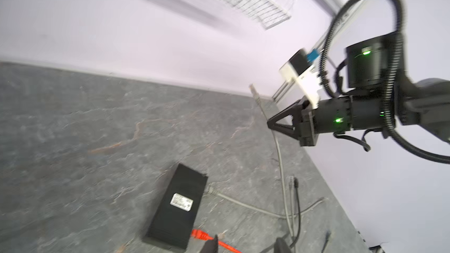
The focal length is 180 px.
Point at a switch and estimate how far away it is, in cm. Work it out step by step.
Pixel: (178, 208)
Edges: (159, 201), (197, 213)
Apparent span = √((197 − 159)² + (213 − 201)²) = 40 px
True span ≈ 6.8 cm
Depth = focal length × true span ÷ apparent span = 180 × 6.8 ÷ 40 = 30.6 cm
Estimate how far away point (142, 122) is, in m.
0.400
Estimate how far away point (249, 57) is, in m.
0.626
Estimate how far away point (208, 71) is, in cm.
58.3
